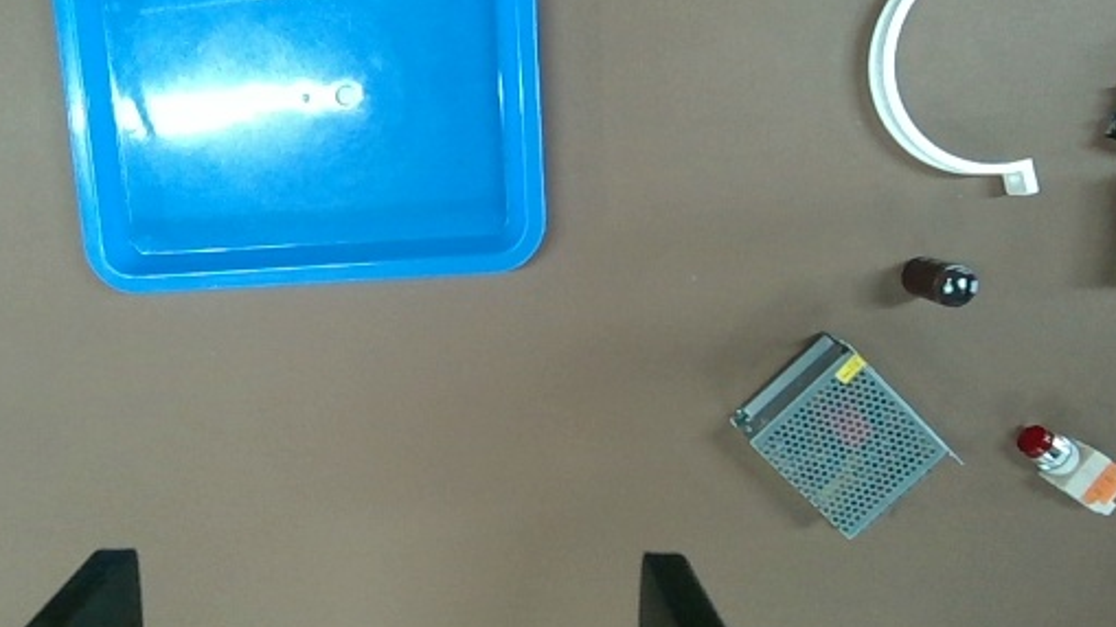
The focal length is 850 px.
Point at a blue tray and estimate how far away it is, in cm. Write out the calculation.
Pixel: (104, 73)
Opposite edges: (67, 103), (538, 75)
Size in pixels = √((538 - 67)² + (103 - 75)²) = 472 px
Real size ≈ 33.3 cm
Distance from the camera = focal length × real size / size in pixels = 850 × 33.3 / 472 = 60.0 cm
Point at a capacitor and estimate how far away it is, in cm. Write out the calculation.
Pixel: (939, 281)
Opposite edges: (901, 272), (977, 291)
Size in pixels = √((977 - 901)² + (291 - 272)²) = 78 px
Real size ≈ 5.2 cm
Distance from the camera = focal length × real size / size in pixels = 850 × 5.2 / 78 = 56.7 cm
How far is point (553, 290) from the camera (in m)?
0.639
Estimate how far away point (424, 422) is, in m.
0.657
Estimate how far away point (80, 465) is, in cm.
67.1
